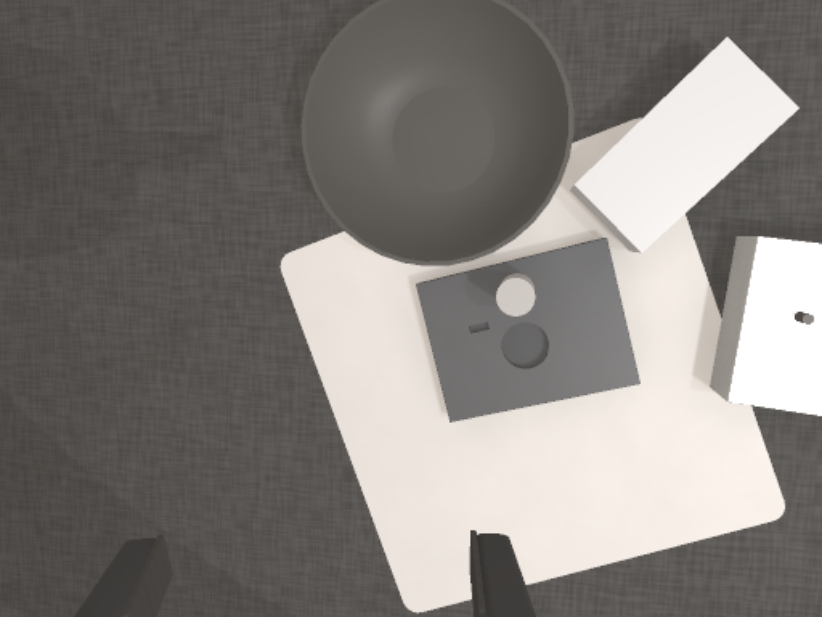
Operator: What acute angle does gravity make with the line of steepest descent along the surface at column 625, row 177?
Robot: 90°
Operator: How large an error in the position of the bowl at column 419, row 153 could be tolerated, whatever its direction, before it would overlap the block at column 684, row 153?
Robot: 1 cm
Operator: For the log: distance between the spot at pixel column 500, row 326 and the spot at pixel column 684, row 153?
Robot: 16 cm
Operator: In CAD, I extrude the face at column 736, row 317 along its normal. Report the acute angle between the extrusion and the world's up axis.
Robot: 89°
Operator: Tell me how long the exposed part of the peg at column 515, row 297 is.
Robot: 5 cm
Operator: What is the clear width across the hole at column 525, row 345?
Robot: 3 cm
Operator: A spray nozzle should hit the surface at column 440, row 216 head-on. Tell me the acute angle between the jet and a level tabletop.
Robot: 52°
